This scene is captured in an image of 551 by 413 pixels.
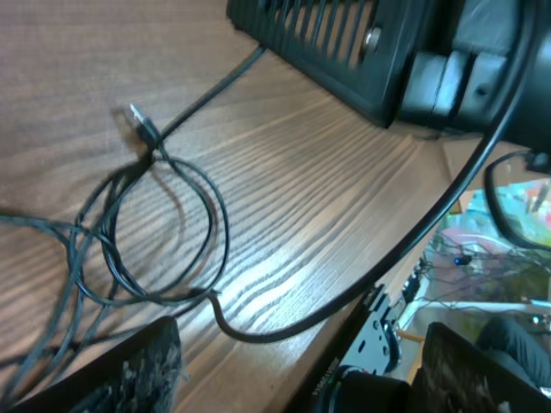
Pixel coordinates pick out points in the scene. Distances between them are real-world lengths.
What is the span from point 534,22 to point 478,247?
2310mm

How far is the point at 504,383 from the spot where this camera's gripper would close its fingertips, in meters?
0.048

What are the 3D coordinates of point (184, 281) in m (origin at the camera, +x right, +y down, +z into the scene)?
(-0.063, 0.053, 0.267)

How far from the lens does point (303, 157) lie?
1.243ft

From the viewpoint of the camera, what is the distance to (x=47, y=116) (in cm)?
21.6

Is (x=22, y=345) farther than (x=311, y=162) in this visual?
No

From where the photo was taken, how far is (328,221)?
0.400 metres

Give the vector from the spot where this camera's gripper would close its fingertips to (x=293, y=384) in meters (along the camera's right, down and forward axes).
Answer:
(0.009, 0.128, 0.240)

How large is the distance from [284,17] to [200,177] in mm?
164

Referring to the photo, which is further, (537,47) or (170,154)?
(170,154)

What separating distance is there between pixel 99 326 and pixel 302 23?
0.198m

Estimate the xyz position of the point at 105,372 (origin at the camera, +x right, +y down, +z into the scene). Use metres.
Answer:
(-0.029, 0.029, 0.066)

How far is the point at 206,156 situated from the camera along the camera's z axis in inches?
11.46

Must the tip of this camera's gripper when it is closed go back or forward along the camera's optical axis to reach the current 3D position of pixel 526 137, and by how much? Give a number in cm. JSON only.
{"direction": "forward", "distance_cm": 2.9}

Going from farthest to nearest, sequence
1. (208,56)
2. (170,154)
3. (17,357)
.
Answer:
1. (208,56)
2. (170,154)
3. (17,357)

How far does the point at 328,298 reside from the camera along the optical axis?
386 mm

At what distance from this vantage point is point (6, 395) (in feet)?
0.627

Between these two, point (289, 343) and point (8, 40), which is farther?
point (289, 343)

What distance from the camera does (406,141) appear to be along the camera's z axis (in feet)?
1.870

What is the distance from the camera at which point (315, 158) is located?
1.285ft

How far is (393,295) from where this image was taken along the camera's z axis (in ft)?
1.591

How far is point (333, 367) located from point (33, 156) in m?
0.290

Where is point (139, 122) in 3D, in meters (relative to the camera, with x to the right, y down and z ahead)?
(-0.090, -0.056, 0.255)

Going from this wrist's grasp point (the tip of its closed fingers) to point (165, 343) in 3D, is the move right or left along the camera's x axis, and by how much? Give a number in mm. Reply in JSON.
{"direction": "left", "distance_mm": 32}

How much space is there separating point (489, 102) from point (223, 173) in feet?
0.752

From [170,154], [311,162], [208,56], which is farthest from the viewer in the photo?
[311,162]

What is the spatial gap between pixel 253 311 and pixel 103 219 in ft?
0.457
